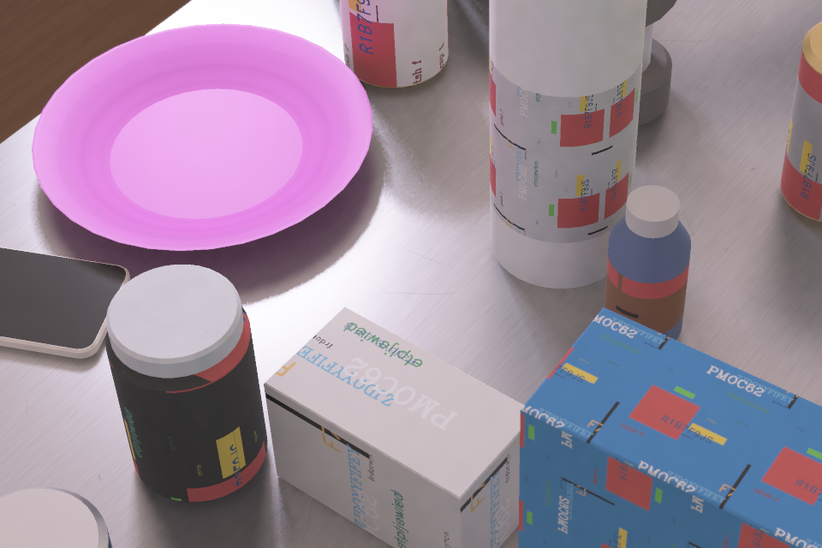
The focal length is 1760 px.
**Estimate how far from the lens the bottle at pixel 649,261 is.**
The depth is 1001mm.

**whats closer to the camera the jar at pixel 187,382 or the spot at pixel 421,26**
Pretty sure it's the jar at pixel 187,382.

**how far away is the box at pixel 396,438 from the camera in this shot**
Roughly 910mm.

